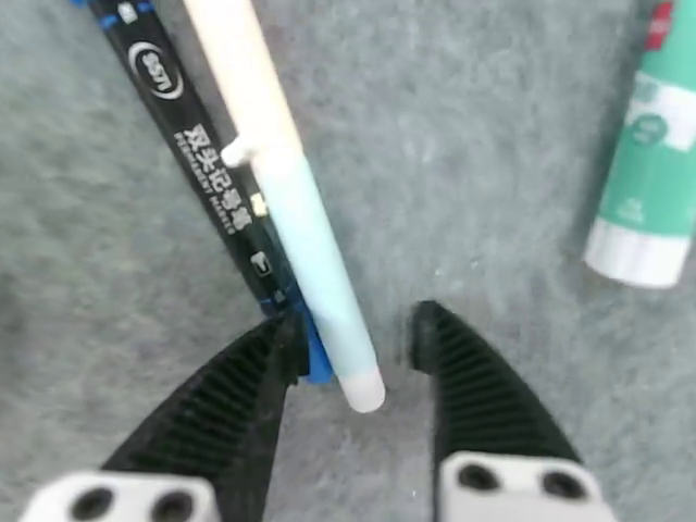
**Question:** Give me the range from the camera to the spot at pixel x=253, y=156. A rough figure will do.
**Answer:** Somewhere near 4 in.

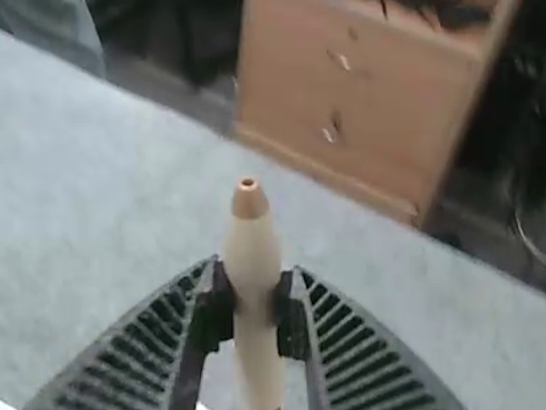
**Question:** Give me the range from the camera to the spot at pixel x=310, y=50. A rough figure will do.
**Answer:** Somewhere near 53 in.

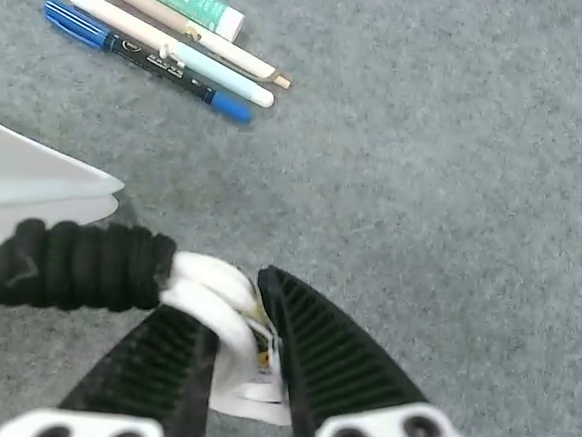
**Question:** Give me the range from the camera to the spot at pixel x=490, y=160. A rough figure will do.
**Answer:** Somewhere near 14 in.

